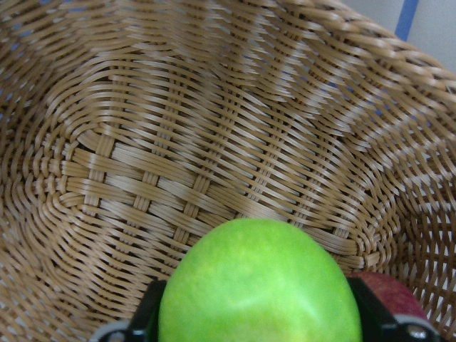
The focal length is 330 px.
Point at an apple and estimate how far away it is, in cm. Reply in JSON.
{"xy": [257, 281], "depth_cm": 11.6}
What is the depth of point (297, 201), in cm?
22.2
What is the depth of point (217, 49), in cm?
19.2
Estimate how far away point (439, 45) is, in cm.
23.3
